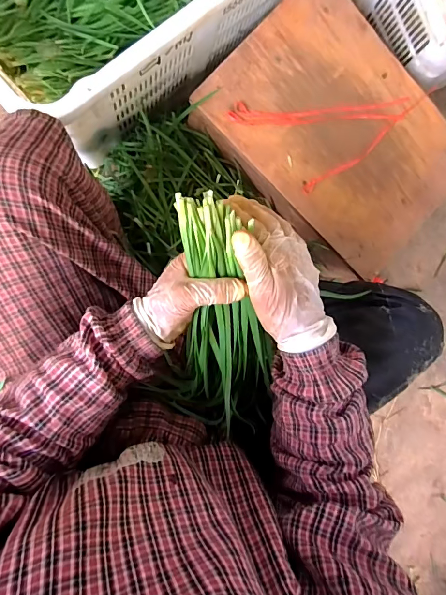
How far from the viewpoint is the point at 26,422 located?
33.0 cm

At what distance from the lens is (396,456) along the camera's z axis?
0.972 meters

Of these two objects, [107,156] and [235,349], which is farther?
[107,156]

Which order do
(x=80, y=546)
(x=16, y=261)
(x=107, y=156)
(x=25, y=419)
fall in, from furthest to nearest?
(x=107, y=156)
(x=16, y=261)
(x=25, y=419)
(x=80, y=546)

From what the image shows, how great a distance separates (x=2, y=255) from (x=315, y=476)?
0.393 m

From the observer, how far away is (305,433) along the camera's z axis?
0.373 metres

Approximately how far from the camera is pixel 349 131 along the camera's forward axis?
629 millimetres

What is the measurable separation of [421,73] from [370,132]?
0.172 meters

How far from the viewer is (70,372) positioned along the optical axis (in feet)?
1.149

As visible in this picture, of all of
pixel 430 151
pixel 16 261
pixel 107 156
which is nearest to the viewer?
pixel 16 261

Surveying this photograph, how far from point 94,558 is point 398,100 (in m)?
0.775

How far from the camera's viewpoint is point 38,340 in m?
0.410

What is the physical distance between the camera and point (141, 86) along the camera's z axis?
61.2cm

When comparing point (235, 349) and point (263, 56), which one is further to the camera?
point (263, 56)

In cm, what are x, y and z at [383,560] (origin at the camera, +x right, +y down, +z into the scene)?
(14.9, 24.3, 33.4)

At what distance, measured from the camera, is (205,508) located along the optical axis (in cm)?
31.3

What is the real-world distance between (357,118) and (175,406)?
22.08 inches

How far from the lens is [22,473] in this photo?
31.8 cm

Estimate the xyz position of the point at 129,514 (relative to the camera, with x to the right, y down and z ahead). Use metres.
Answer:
(-0.075, 0.173, 0.289)

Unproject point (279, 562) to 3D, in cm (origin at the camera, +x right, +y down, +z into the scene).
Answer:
(4.7, 22.1, 30.1)

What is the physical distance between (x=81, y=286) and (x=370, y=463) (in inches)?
14.81

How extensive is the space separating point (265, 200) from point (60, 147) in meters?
0.404

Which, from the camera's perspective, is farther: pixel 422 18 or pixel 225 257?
pixel 422 18
